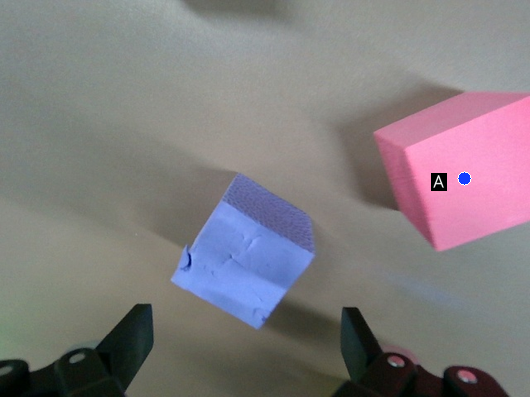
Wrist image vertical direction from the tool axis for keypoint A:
up
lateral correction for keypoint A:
0.106 meters right
